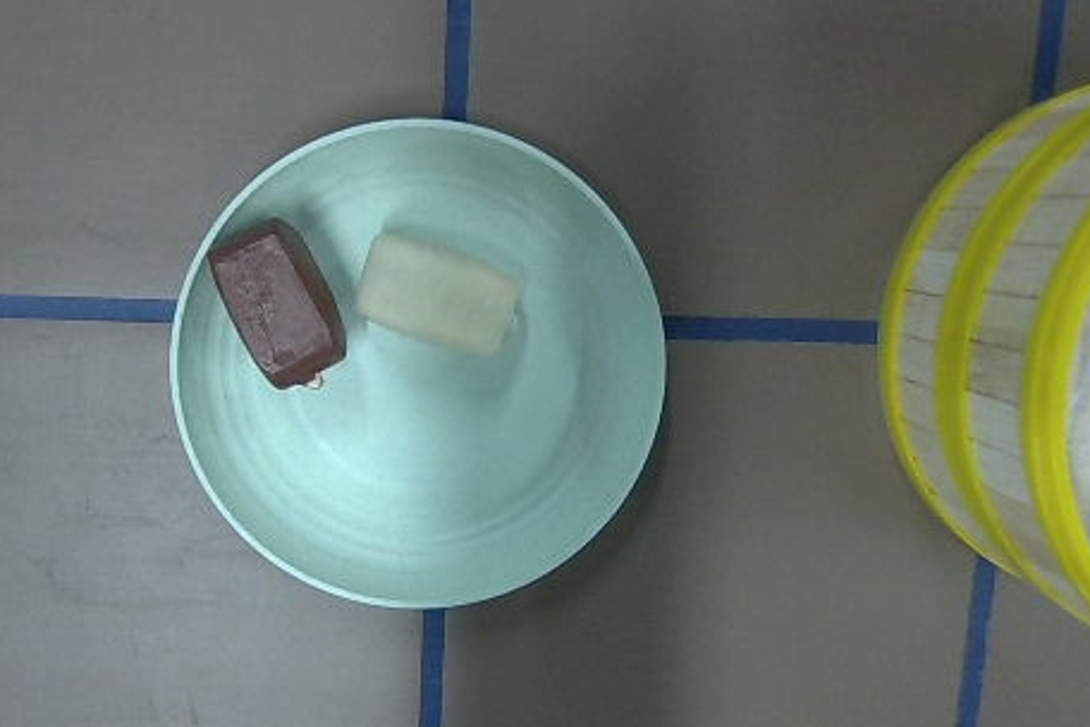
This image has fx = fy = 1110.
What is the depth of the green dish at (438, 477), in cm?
44.8
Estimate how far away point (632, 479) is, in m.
0.454
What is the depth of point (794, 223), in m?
0.462
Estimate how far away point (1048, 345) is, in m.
0.345
